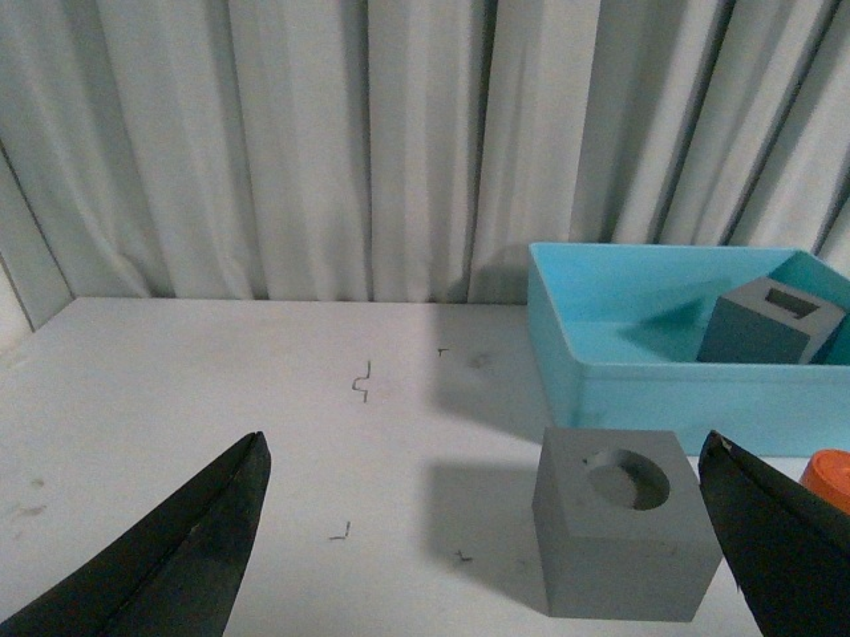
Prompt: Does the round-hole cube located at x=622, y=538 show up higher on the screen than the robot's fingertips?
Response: no

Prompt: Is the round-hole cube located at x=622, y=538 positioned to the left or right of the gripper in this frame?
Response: right

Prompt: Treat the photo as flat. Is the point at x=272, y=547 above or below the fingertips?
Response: below

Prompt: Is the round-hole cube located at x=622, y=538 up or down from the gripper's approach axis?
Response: down

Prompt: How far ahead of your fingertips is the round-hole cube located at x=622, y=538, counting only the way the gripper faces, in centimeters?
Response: 11.4 cm

